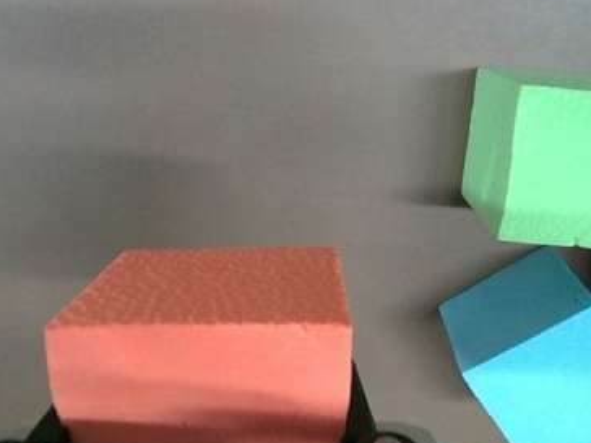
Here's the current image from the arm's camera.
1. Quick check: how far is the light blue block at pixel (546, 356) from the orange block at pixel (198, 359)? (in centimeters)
Roughly 19.0 cm.
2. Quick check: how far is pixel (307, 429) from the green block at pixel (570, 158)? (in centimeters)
Roughly 15.9 cm.
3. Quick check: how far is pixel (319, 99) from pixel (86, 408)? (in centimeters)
Roughly 19.6 cm.
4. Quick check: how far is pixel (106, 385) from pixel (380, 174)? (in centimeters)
Roughly 20.1 cm.
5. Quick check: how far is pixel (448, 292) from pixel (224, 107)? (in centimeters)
Roughly 14.3 cm.
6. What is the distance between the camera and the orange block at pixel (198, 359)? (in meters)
Roughly 0.120 m.
